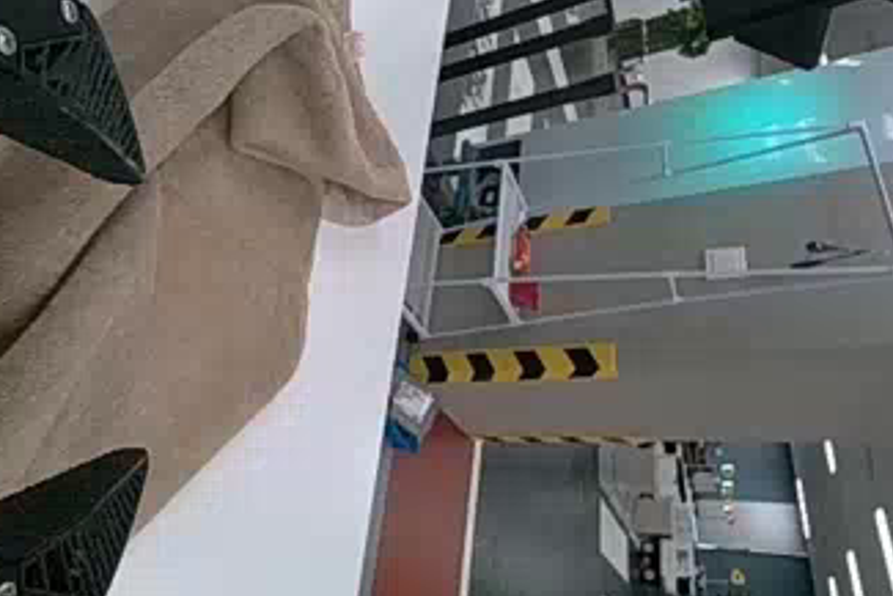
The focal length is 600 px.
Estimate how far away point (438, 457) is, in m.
2.667
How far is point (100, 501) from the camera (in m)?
0.174
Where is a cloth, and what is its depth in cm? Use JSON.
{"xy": [97, 303], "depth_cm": 26.7}
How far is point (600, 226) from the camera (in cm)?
235.1
